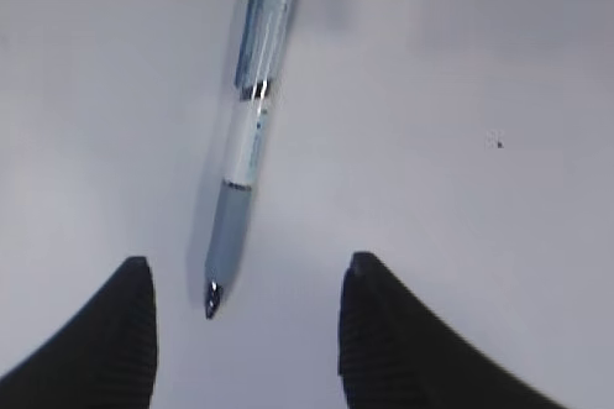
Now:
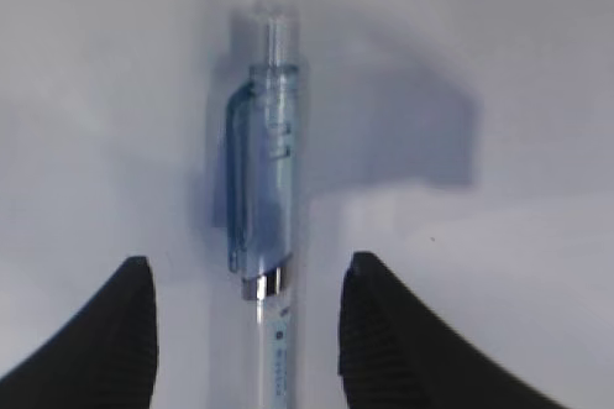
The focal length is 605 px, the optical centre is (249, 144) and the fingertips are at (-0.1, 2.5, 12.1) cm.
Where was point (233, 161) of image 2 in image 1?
[251, 11]
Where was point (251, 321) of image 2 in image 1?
[242, 113]
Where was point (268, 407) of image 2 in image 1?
[243, 172]
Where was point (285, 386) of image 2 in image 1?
[256, 161]
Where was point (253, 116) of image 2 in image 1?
out of view
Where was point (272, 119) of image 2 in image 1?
out of view
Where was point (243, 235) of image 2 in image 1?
[247, 63]
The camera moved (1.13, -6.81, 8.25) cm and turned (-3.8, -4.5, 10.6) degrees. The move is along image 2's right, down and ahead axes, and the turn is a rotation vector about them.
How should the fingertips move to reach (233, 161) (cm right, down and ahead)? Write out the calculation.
Same point in image 1: (251, 11)
Lens distortion: small
Corrected for the turn = (251, 11) rotated by (3.8, 4.5, -10.6) degrees = (270, -34)
Parallax in y = -34 − 161 = -195 px
Pixels from centre = -34 − 144 = -178 px
Depth = (focal length × move down − pixels from centre × move ahead) ÷ parallax = (605 × (-6.81) − (-178) × 8.25) ÷ (-195) = (-4120.05 − (-1468.5)) ÷ (-195) = -2651.55 ÷ (-195) = 13.6 cm
Right of the camera = (x − centre x) × depth ÷ focal length = (233 − 249) × 13.6 ÷ 605 = -0.4 cm
Down from the camera = (y − centre y) × depth ÷ focal length = (161 − 144) × 13.6 ÷ 605 = 0.4 cm
From the fingertips = (right, down, depth) − fingertips = (-0.4, 0.4, 13.6) − (-0.1, 2.5, 12.1) = (-0.3, -2.1, 1.5) cm
Is that point where the fingertips would close? no
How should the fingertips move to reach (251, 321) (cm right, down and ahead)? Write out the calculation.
Same point in image 1: (242, 113)
Lens distortion: small
Corrected for the turn = (242, 113) rotated by (3.8, 4.5, -10.6) degrees = (280, 70)
Parallax in y = 70 − 321 = -251 px
Pixels from centre = 70 − 144 = -74 px
Depth = (focal length × move down − pixels from centre × move ahead) ÷ parallax = (605 × (-6.81) − (-74) × 8.25) ÷ (-251) = (-4120.05 − (-610.5)) ÷ (-251) = -3509.55 ÷ (-251) = 14.0 cm
Right of the camera = (x − centre x) × depth ÷ focal length = (251 − 249) × 14.0 ÷ 605 = 0.0 cm
Down from the camera = (y − centre y) × depth ÷ focal length = (321 − 144) × 14.0 ÷ 605 = 4.1 cm
From the fingertips = (right, down, depth) − fingertips = (0.0, 4.1, 14.0) − (-0.1, 2.5, 12.1) = (0.1, 1.6, 1.9) cm
Is that point where the fingertips would close? no
